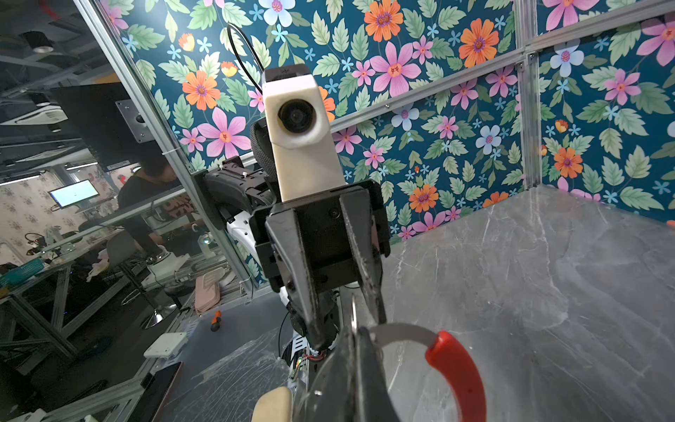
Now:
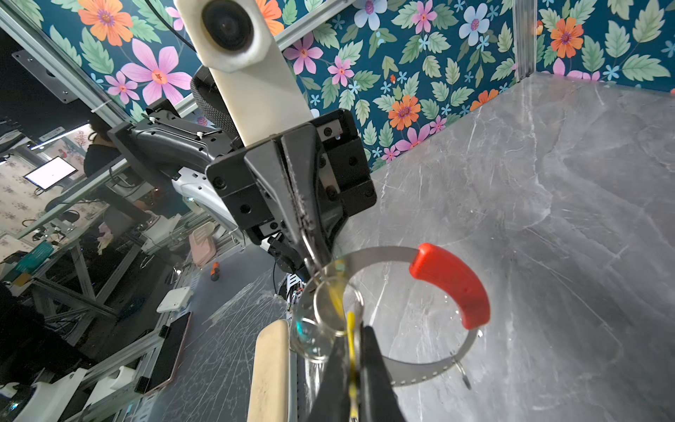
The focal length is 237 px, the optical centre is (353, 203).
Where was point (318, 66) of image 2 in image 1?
[355, 149]
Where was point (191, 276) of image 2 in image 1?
[188, 322]
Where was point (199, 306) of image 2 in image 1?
[190, 357]
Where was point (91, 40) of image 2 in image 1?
[183, 103]
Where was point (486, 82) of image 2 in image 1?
[498, 185]
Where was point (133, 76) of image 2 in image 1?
[204, 133]
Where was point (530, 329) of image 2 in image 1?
out of view
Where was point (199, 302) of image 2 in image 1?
[192, 353]
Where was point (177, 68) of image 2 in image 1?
[241, 133]
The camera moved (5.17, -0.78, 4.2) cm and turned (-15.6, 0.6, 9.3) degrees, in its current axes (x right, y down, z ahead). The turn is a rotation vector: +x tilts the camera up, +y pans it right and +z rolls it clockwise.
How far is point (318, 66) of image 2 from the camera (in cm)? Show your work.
Match in image 1: (355, 149)
Lens distortion: small, but non-square pixels can throw off triangulation
Estimated depth ≈ 61.9 cm
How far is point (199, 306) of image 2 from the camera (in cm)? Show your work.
Match in image 1: (190, 357)
Lens distortion: small, but non-square pixels can throw off triangulation
Estimated depth ≈ 65.9 cm
